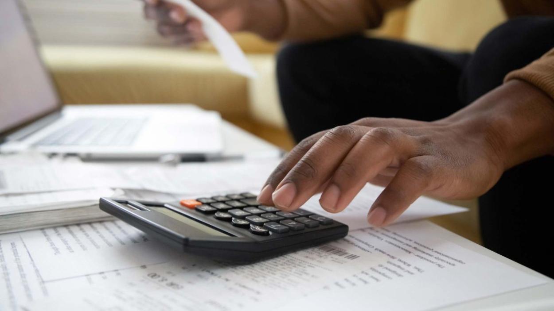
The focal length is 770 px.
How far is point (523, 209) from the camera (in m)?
0.62
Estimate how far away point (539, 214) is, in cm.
61.2
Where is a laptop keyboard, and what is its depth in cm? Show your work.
Position in the image: (95, 132)
Edge pixels: (34, 143), (143, 125)
Span in the image = sqrt((143 - 34)**2 + (143 - 125)**2) = 110 px
Actual span ~ 11.8 cm
Distance = focal length * actual span / span in the image = 770 * 11.8 / 110 = 82.6 cm
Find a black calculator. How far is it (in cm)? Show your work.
Position in the image: (226, 225)
Edge pixels: (101, 209), (344, 236)
Span in the image = sqrt((344 - 101)**2 + (236 - 209)**2) = 244 px
Actual span ~ 15.1 cm
Distance = focal length * actual span / span in the image = 770 * 15.1 / 244 = 47.7 cm
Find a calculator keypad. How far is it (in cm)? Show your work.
Position in the image: (257, 214)
Edge pixels: (188, 202), (332, 223)
Span in the image = sqrt((332 - 188)**2 + (223 - 202)**2) = 146 px
Actual span ~ 9.5 cm
Distance = focal length * actual span / span in the image = 770 * 9.5 / 146 = 50.1 cm
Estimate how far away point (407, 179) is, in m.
0.48
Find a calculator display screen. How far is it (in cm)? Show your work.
Position in the image: (189, 221)
Edge pixels: (148, 206), (228, 236)
Span in the image = sqrt((228 - 148)**2 + (236 - 206)**2) = 85 px
Actual span ~ 5.4 cm
Distance = focal length * actual span / span in the image = 770 * 5.4 / 85 = 48.9 cm
